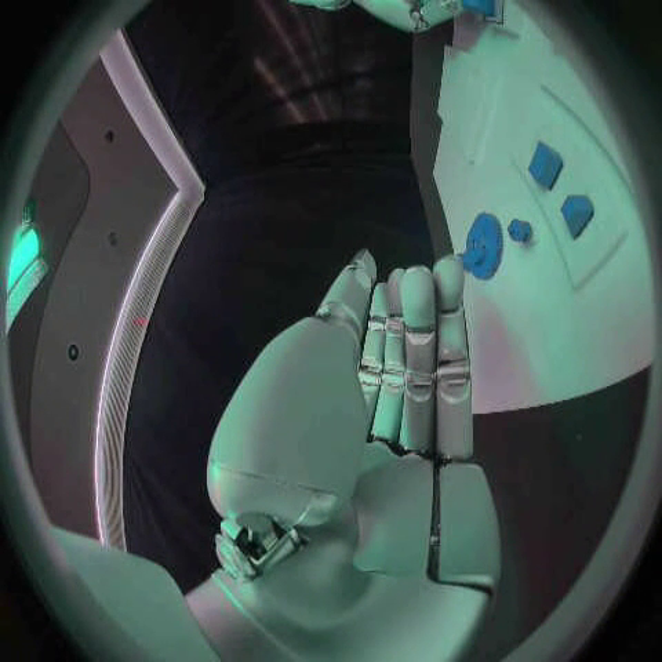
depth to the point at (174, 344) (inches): 31.2
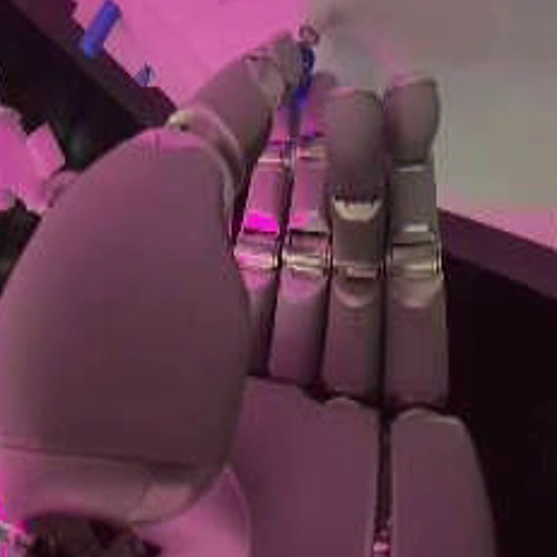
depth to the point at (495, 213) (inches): 7.1
